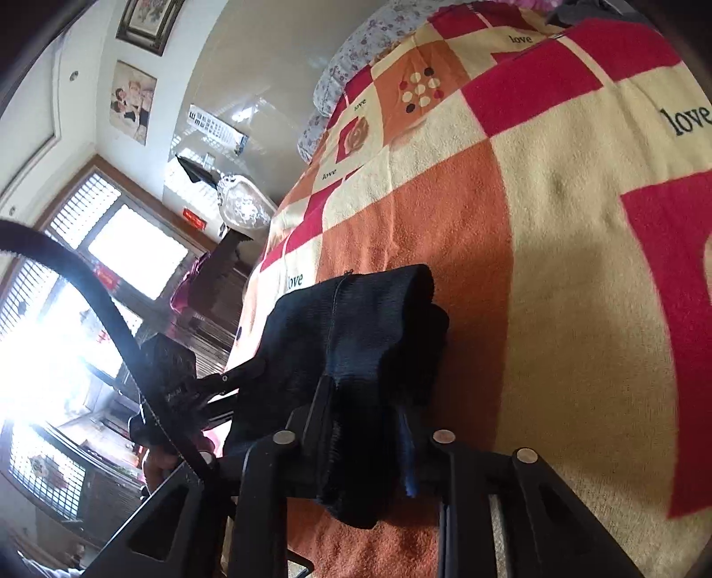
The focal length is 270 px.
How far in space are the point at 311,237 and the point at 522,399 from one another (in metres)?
0.360

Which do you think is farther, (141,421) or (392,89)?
(392,89)

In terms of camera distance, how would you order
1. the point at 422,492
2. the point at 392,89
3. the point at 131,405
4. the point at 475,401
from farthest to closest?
the point at 131,405
the point at 392,89
the point at 475,401
the point at 422,492

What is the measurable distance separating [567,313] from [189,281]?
192.6 centimetres

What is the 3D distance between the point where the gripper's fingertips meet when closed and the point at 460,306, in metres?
0.077

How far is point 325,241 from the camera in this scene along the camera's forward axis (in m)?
0.356

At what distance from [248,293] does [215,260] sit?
1355 millimetres

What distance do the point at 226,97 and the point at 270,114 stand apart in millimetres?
338

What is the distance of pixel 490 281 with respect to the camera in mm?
146

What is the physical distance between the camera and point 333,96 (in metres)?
0.770

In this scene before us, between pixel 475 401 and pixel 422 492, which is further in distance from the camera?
pixel 475 401

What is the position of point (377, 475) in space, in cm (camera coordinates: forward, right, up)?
(10.3, 0.8, -6.8)

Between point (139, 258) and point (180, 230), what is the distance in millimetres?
510

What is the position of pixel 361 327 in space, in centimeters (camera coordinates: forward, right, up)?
(13.4, 0.2, -0.6)

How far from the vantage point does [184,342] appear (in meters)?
2.147

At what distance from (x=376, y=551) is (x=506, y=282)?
0.522 feet

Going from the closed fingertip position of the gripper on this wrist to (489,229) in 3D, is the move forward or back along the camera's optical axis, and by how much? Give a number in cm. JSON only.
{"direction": "forward", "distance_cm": 3.6}

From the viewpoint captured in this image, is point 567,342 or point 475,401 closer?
point 567,342

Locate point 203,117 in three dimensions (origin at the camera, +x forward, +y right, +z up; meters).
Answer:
(1.228, -1.009, 1.299)

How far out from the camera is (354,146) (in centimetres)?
63.8

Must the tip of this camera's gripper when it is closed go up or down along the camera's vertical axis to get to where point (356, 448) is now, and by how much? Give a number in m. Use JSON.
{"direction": "down", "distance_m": 0.019}

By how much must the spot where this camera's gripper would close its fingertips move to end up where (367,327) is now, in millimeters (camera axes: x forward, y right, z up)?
(2, 4, 31)

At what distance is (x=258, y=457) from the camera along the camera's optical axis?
67mm

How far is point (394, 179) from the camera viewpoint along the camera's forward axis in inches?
10.32

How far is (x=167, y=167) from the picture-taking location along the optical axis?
167.7 cm

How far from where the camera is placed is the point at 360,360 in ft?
0.394

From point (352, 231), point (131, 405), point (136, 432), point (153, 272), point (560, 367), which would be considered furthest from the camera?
point (153, 272)
